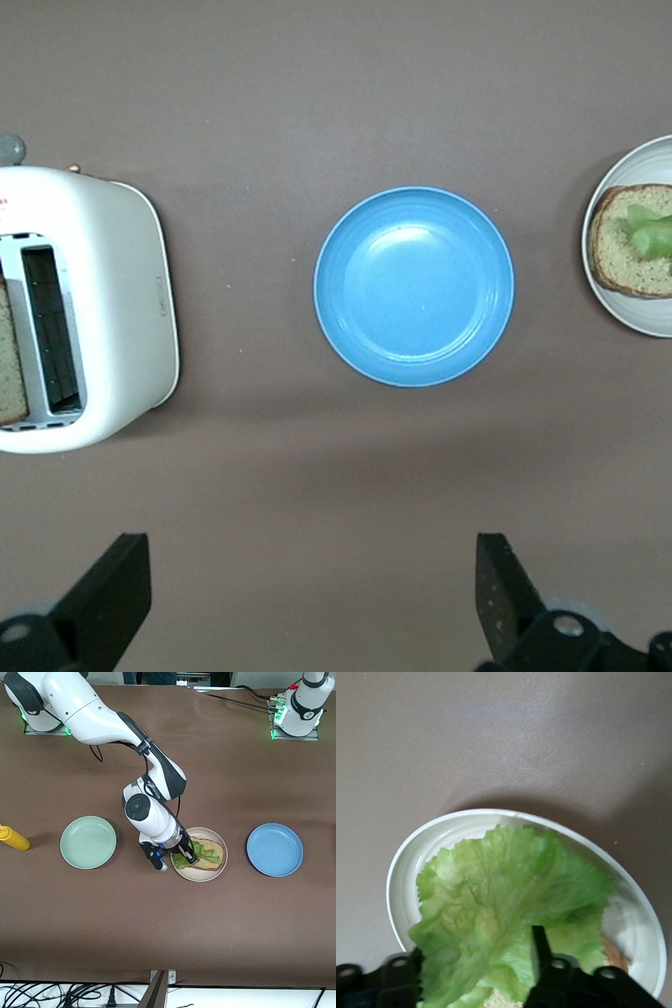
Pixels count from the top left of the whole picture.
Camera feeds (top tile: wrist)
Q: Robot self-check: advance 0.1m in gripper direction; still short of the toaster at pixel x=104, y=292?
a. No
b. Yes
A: b.
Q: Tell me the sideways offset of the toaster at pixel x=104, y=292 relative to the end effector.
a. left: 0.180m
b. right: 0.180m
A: a.
